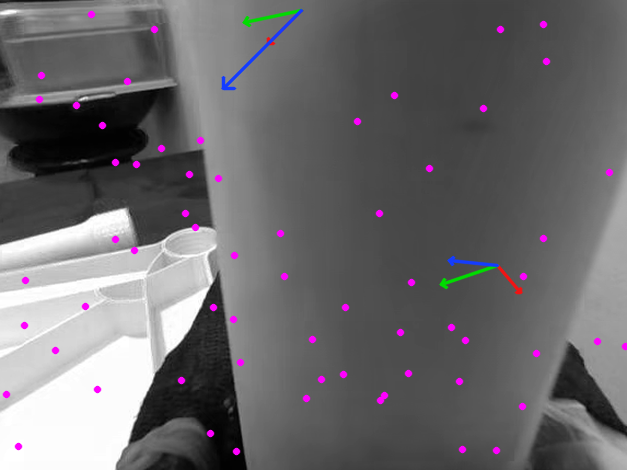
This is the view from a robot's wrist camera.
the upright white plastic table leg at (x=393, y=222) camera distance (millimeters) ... 51
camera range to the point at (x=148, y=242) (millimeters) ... 423
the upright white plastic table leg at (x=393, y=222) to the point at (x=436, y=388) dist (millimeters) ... 26
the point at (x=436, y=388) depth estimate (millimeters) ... 61
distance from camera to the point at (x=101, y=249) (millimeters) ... 387
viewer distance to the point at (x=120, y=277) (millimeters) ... 368
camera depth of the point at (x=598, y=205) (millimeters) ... 54
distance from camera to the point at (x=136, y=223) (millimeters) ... 464
